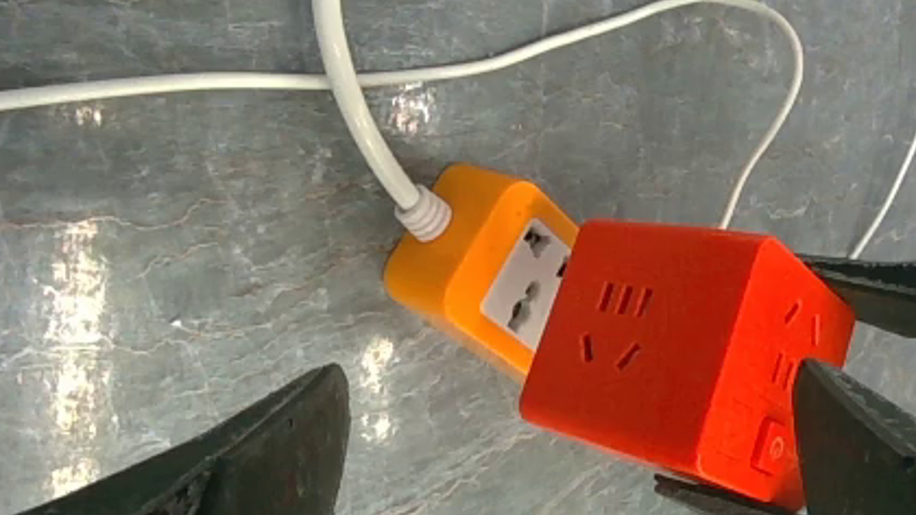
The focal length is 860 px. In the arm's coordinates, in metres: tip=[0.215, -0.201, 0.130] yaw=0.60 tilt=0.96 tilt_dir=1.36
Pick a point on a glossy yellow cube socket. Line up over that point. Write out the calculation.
Glossy yellow cube socket: at (487, 280)
Where the gripper would land: (249, 264)
Offset right in the image ≈ 0.058 m
Offset up in the image ≈ -0.011 m
Image right, in the arm's axes = (cos(yaw), sin(yaw)) = (cos(0.60), sin(0.60)) = (0.825, 0.565)
Image up, in the arm's axes = (-sin(yaw), cos(yaw)) = (-0.565, 0.825)
Move = offset right * image right + offset up * image up = 0.058 * (0.825, 0.565) + (-0.011) * (-0.565, 0.825) = (0.054, 0.024) m
New position = tip + move = (0.215, -0.201) + (0.054, 0.024) = (0.269, -0.177) m
Length of the move = sqrt(0.054^2 + 0.024^2) = 0.059 m
Lined up already (within 0.02 m)? 0.059 >= 0.02, so no
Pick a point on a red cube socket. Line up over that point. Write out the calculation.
Red cube socket: at (681, 332)
Where the gripper would land: (249, 264)
Offset right in the image ≈ 0.056 m
Offset up in the image ≈ -0.010 m
Image right, in the arm's axes = (cos(yaw), sin(yaw)) = (cos(0.60), sin(0.60)) = (0.825, 0.565)
Image up, in the arm's axes = (-sin(yaw), cos(yaw)) = (-0.565, 0.825)
Move = offset right * image right + offset up * image up = 0.056 * (0.825, 0.565) + (-0.010) * (-0.565, 0.825) = (0.052, 0.023) m
New position = tip + move = (0.215, -0.201) + (0.052, 0.023) = (0.267, -0.178) m
Length of the move = sqrt(0.052^2 + 0.023^2) = 0.057 m
Lined up already (within 0.02 m)? 0.057 >= 0.02, so no
